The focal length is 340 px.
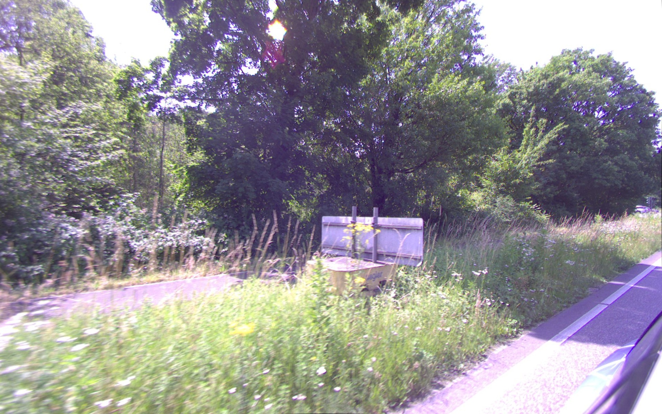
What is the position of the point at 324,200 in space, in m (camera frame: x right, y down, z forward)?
(-0.09, -0.08, 13.72)

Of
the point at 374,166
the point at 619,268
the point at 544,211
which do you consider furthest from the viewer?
the point at 544,211

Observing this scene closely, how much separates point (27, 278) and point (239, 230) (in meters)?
4.85

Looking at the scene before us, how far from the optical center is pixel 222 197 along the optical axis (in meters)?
11.5

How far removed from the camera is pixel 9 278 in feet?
22.4

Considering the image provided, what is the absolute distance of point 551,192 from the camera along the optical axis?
1053 inches

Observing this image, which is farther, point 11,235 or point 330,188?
point 330,188

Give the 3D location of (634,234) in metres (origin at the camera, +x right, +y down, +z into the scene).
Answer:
(10.82, 1.07, 12.03)

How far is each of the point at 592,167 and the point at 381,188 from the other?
23033 mm

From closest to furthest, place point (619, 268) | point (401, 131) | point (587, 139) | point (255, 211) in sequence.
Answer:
point (619, 268)
point (255, 211)
point (401, 131)
point (587, 139)

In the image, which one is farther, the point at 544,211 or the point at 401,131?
the point at 544,211

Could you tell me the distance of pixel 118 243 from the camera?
26.4 ft

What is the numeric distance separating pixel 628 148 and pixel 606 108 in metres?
4.70

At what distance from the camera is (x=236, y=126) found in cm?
1098

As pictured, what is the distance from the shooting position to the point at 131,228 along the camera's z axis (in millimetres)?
8740

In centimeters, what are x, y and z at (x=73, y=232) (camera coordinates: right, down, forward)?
(-512, 57, 691)

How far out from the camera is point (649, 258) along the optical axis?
976 centimetres

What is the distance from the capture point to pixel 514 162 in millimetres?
23279

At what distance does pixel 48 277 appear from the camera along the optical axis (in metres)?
7.09

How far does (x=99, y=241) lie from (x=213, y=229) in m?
2.88

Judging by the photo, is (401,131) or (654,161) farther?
(654,161)

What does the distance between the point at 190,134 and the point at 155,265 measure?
6431 millimetres

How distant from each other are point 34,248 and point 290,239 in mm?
6477
